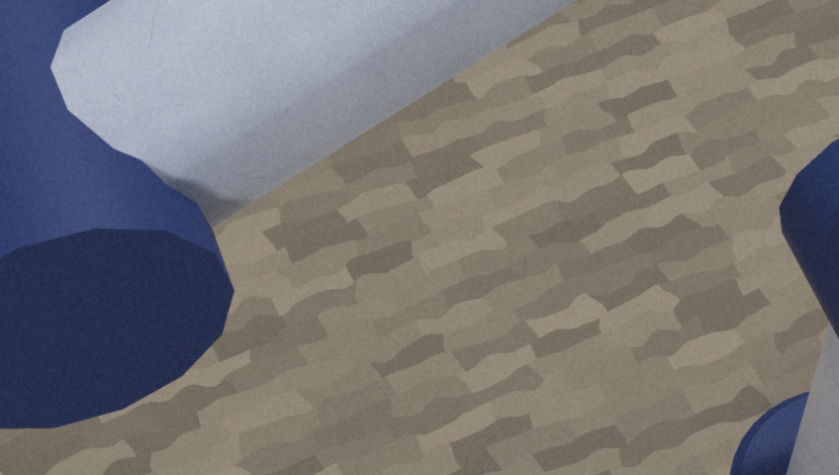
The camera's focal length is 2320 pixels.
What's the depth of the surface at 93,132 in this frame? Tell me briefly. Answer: I'd estimate 52.5 cm.
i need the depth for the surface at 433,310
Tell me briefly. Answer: Its depth is about 98.9 cm.
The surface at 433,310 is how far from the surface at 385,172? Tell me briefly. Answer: Around 7.7 cm, point to point.
